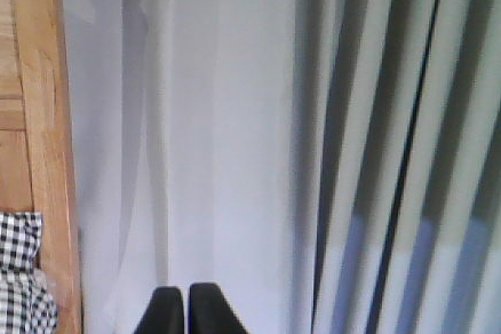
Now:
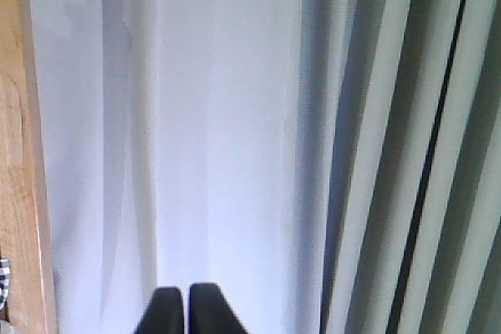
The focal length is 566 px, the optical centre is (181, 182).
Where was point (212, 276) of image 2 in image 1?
[216, 237]
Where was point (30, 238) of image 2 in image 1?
[59, 194]
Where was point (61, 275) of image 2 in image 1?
[84, 232]
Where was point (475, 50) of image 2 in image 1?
[451, 36]
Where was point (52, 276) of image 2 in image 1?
[77, 231]
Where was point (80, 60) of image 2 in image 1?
[103, 42]
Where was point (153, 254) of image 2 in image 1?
[165, 212]
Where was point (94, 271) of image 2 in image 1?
[113, 229]
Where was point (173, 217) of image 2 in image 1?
[182, 180]
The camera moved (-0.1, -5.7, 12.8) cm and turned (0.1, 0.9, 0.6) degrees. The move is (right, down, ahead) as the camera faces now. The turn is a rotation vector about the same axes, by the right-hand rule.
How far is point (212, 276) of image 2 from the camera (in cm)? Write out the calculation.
In image 1: (216, 237)
Lens distortion: small
Without the rotation = (216, 237) rotated by (-0.1, -0.9, -0.6) degrees = (208, 238)
Shift in y = 238 - 276 = -38 px
Pixels from centre = 238 - 182 = 56 px
Depth = (focal length * move down - pixels from centre * move ahead) / shift = (566 * (-5.7) - 56 * 12.8) / (-38) = (-3226.2 - 716.8) / (-38) = -3943 / (-38) = 103.8 cm
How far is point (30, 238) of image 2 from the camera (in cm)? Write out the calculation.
In image 1: (59, 194)
Lens distortion: small
Without the rotation = (59, 194) rotated by (-0.1, -0.9, -0.6) degrees = (50, 196)
Shift in y = 196 - 238 = -42 px
Pixels from centre = 196 - 182 = 14 px
Depth = (focal length * move down - pixels from centre * move ahead) / shift = (566 * (-5.7) - 14 * 12.8) / (-42) = (-3226.2 - 179.2) / (-42) = -3405.4 / (-42) = 81.1 cm
